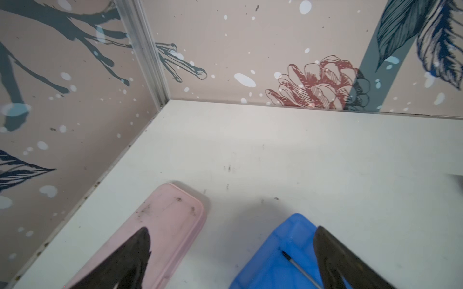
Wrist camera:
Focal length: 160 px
Q: How far am I from the pink case seen at (173, 223), measured at the fingertips (millimetres)?
A: 153mm in a straight line.
